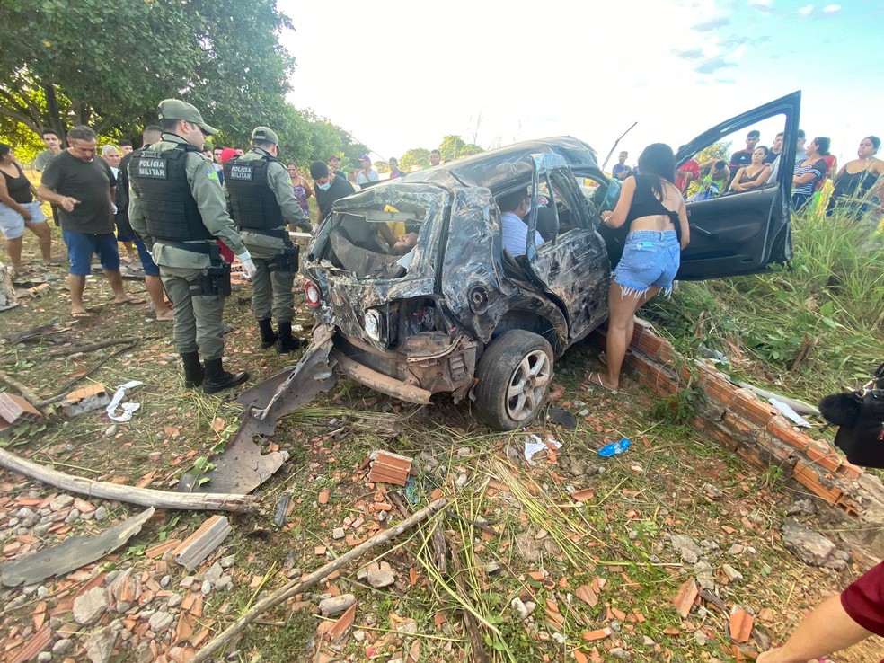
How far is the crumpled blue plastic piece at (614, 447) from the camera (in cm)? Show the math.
Endpoints: (598, 455), (631, 441)
Actual size ≈ 25.3 cm
Size in the image = √((631 - 598)² + (455 - 441)²) = 36 px
Focal length ≈ 410 px
Distance = focal length × actual size / size in the image = 410 × 25.3 / 36 = 288.1 cm
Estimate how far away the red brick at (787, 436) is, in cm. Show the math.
Endpoints: (768, 422), (806, 449)
Actual size ≈ 27.7 cm
Size in the image = √((806 - 768)² + (449 - 422)²) = 47 px
Distance = focal length × actual size / size in the image = 410 × 27.7 / 47 = 241.6 cm
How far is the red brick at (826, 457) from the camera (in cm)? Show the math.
Endpoints: (807, 448), (840, 466)
Actual size ≈ 20.9 cm
Size in the image = √((840 - 807)² + (466 - 448)²) = 38 px
Distance = focal length × actual size / size in the image = 410 × 20.9 / 38 = 225.5 cm
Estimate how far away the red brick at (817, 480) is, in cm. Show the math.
Endpoints: (794, 467), (842, 495)
Actual size ≈ 32.0 cm
Size in the image = √((842 - 794)² + (495 - 467)²) = 56 px
Distance = focal length × actual size / size in the image = 410 × 32.0 / 56 = 234.3 cm
